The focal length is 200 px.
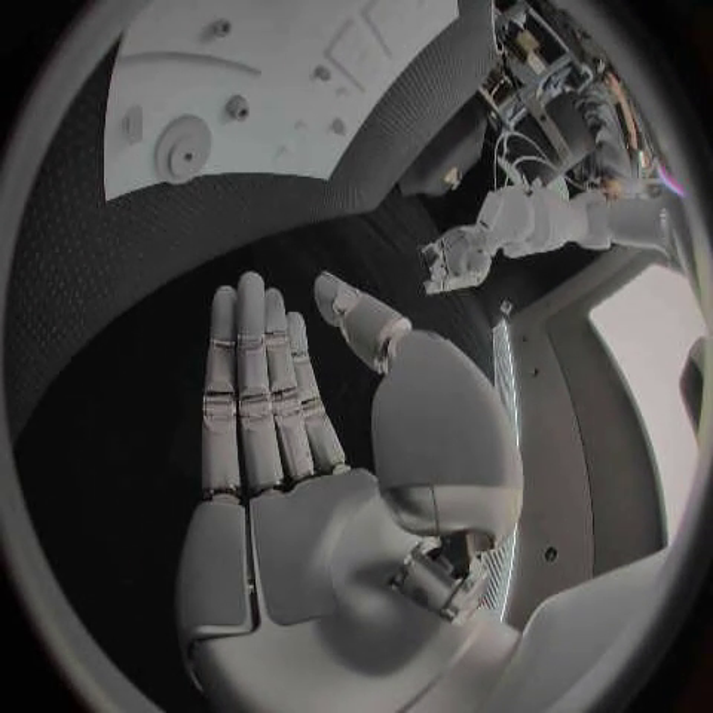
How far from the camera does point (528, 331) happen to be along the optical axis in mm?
2154

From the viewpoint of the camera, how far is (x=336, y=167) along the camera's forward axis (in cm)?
34.9

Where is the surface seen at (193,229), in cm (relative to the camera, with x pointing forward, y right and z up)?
(20.5, -21.6, 14.0)

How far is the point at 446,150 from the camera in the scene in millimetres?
941

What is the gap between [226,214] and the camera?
9.36 inches

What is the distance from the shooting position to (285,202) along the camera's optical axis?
32.9 centimetres

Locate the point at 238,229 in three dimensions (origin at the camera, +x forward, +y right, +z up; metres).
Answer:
(0.284, -0.191, 0.173)

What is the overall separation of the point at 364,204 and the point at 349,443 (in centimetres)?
67.3

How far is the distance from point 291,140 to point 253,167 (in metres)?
0.064

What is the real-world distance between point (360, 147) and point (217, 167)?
0.308 meters

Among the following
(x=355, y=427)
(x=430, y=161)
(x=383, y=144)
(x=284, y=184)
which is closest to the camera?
(x=284, y=184)

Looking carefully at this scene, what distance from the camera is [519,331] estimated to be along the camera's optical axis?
229.7cm

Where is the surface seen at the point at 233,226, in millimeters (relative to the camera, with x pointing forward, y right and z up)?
(269, -190, 170)

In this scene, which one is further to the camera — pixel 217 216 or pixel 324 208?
pixel 324 208

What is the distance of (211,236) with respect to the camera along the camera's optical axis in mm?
244

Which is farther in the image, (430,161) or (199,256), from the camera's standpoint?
(430,161)

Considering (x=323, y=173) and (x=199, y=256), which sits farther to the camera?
(x=323, y=173)

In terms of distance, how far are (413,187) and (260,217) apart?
1.228 m

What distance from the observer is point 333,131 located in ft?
0.825

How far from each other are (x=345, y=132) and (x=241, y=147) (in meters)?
0.165

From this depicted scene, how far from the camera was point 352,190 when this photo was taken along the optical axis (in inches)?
19.20

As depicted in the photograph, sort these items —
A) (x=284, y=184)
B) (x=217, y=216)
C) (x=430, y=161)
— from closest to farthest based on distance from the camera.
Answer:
1. (x=217, y=216)
2. (x=284, y=184)
3. (x=430, y=161)

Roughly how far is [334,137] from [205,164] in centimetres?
22.2
